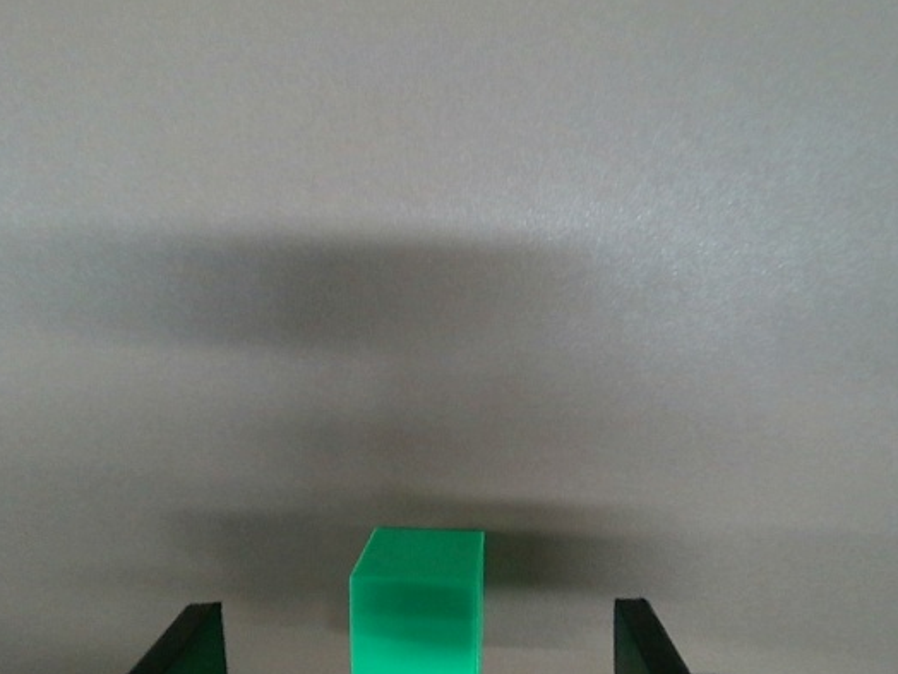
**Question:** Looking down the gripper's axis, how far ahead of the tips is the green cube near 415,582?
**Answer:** approx. 1.4cm

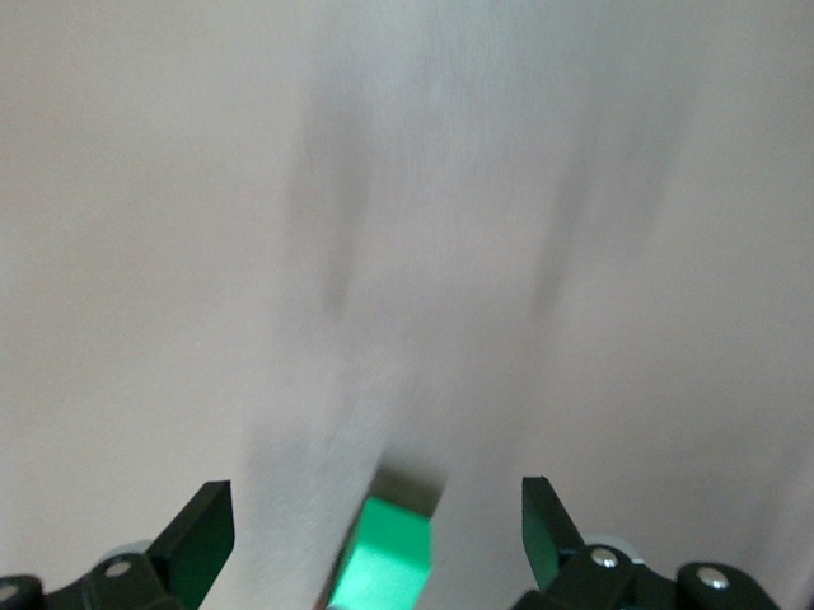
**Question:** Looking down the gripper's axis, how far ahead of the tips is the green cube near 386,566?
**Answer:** approx. 3.9cm

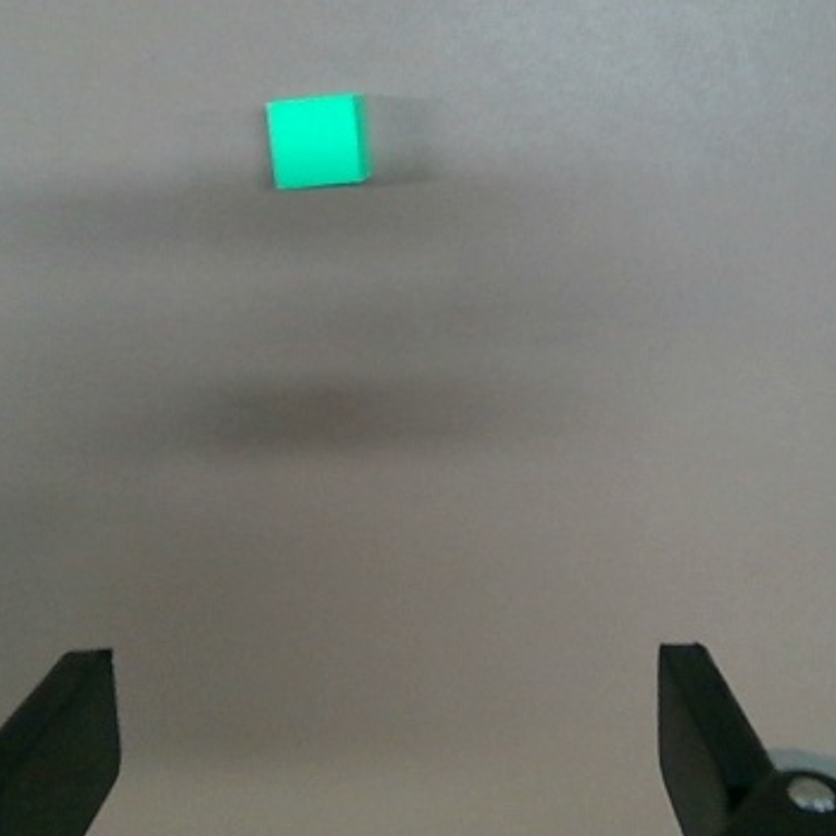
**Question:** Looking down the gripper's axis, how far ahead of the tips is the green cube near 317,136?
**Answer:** approx. 21.8cm

